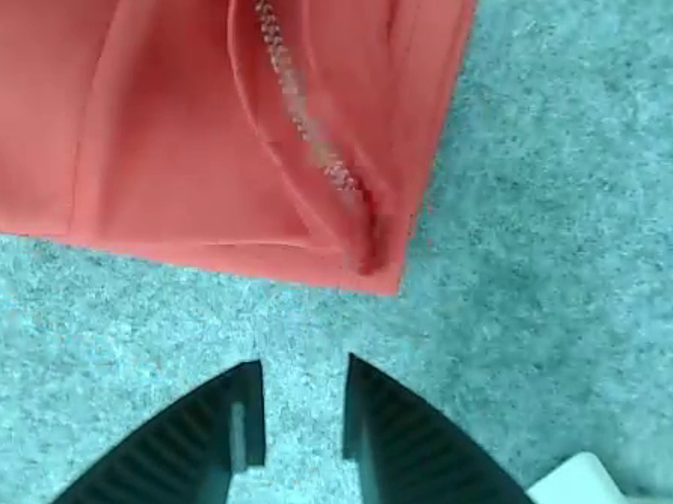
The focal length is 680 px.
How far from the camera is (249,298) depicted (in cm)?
20.2

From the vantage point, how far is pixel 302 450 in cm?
22.1

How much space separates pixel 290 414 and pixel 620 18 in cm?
14.6

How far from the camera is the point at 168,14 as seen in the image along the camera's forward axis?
0.540ft

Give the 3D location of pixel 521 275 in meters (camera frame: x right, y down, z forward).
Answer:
(0.054, 0.007, 0.203)

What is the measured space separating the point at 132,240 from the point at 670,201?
149 mm

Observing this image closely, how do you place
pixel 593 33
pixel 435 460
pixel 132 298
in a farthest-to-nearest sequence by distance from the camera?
pixel 132 298
pixel 593 33
pixel 435 460

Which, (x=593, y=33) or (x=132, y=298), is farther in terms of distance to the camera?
(x=132, y=298)

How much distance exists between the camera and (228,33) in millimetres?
165

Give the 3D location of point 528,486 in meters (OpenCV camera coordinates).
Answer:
(0.063, 0.077, 0.225)

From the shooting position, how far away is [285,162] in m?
0.17

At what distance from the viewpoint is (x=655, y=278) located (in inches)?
7.91

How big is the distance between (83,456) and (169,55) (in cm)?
13.4

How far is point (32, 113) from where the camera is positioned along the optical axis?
0.559ft

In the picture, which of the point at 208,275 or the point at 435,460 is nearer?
the point at 435,460

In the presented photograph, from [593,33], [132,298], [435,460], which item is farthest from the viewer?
[132,298]

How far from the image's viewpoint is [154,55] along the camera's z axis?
0.17 metres

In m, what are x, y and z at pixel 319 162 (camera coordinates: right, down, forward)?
(-0.005, -0.023, 0.176)

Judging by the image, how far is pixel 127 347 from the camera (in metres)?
0.21

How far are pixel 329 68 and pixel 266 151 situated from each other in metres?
0.03

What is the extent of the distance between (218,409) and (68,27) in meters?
0.10

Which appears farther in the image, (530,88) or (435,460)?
(530,88)

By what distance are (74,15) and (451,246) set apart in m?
0.12
